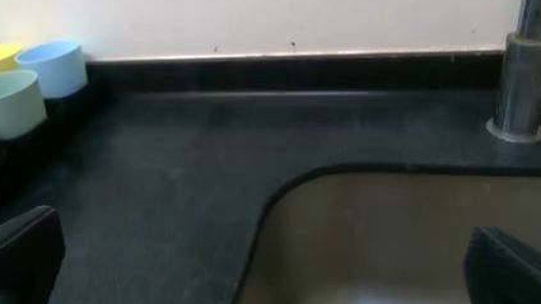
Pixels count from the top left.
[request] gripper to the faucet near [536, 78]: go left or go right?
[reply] Right.
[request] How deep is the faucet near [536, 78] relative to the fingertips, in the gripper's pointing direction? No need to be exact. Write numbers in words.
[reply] Twenty-five centimetres.
